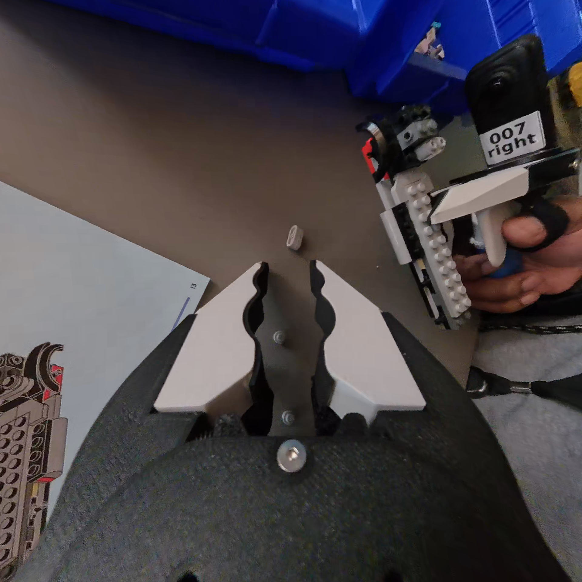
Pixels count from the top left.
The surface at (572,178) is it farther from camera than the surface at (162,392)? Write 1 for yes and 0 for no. 1
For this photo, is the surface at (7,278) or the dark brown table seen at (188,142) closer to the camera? surface at (7,278)
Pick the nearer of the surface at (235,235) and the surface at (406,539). surface at (406,539)
